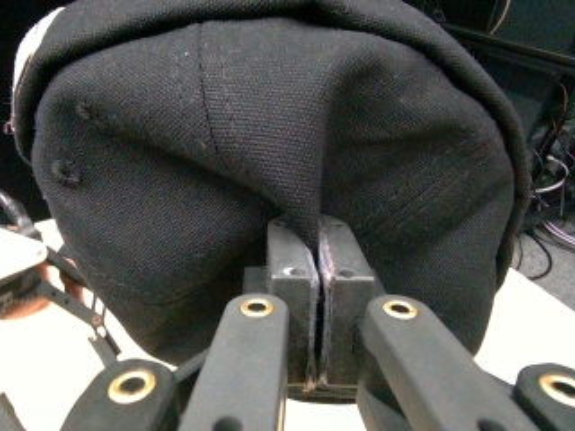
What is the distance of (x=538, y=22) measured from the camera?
1.13 m

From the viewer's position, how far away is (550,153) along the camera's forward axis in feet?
5.12

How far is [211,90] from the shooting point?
81mm

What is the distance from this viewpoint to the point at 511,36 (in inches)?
46.81

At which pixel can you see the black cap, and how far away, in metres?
(263, 162), 0.082 metres

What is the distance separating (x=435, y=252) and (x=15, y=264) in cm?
21.8

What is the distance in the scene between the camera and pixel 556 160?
5.135 ft

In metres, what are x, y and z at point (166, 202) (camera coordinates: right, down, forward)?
(-0.030, -0.003, 0.093)

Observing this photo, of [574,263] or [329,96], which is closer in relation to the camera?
[329,96]

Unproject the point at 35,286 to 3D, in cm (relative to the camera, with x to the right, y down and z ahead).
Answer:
(-17.0, 4.8, 25.2)

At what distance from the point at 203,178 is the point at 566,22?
136.2 centimetres

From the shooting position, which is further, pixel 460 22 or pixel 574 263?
pixel 574 263

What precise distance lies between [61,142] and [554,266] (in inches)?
70.91

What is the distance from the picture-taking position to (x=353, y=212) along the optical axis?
4.18 inches

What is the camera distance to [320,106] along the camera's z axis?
8.2 centimetres

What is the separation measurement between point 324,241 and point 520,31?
1.38m

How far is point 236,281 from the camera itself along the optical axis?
0.358ft
